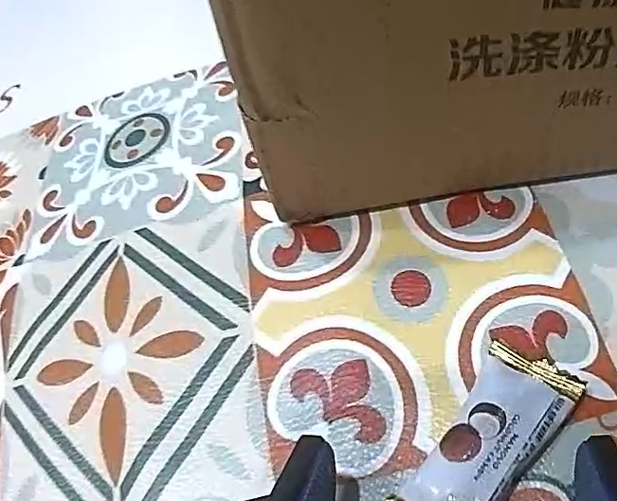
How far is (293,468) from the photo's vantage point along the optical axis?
4.29 inches

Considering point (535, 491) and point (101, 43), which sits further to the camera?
point (101, 43)

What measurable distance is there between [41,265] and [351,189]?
118 mm

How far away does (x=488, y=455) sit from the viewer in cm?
11.8

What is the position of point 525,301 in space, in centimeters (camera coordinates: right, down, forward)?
(5.8, 1.4, 15.0)

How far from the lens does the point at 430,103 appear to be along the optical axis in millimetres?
143

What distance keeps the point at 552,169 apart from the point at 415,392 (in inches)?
3.20

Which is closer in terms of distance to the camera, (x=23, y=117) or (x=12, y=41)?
(x=23, y=117)

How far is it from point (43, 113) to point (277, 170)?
0.173 m

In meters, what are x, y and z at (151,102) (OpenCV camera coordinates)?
(-0.071, -0.064, 0.245)

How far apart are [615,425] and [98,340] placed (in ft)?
0.494

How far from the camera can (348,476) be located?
0.132 meters

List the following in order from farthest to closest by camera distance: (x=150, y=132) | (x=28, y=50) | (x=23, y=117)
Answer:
(x=28, y=50), (x=23, y=117), (x=150, y=132)

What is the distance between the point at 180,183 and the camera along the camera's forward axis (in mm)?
208

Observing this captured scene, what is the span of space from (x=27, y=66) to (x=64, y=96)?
66 mm

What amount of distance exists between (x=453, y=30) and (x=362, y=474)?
0.106m

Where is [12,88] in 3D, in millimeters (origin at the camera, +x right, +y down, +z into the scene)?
(-174, -93, 296)

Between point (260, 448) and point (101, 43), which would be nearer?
point (260, 448)

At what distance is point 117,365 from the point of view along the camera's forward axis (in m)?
0.166

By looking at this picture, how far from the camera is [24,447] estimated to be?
0.515 ft

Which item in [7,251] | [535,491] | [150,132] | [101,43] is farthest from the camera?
[101,43]

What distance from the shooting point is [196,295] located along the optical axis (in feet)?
0.575

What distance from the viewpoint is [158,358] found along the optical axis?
0.164m
